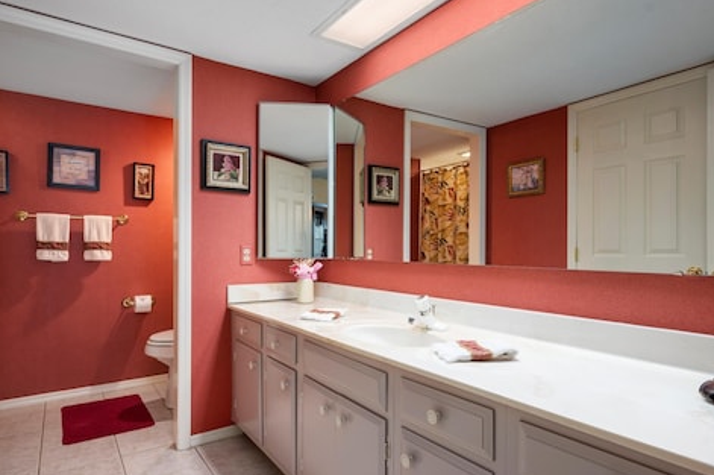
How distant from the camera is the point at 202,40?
93.6 inches

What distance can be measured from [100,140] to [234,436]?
266cm

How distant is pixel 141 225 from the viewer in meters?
3.73

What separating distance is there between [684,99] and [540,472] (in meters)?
1.09

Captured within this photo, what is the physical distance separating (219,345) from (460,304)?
1.62 metres

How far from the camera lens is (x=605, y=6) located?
4.28ft

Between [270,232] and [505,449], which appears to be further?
[270,232]

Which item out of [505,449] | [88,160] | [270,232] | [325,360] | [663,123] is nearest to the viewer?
[505,449]

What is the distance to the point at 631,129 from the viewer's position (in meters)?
1.23

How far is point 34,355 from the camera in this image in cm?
327

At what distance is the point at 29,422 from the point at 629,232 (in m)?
3.78

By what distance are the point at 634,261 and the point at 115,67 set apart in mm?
3159

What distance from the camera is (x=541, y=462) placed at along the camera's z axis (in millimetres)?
890

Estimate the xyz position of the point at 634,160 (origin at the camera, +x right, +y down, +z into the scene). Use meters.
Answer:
(0.85, -0.24, 1.21)

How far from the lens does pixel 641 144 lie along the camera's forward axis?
3.92ft

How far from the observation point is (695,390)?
97 centimetres

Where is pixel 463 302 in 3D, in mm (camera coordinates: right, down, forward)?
(496, 304, 1860)

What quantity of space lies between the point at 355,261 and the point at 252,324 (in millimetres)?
765

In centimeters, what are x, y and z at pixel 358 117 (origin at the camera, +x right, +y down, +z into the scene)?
(2, -73, 251)

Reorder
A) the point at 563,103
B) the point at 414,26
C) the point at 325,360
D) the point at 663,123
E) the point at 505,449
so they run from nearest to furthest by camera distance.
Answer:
1. the point at 505,449
2. the point at 663,123
3. the point at 563,103
4. the point at 325,360
5. the point at 414,26

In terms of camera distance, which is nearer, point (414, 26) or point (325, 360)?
point (325, 360)

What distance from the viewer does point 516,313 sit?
1.62 m
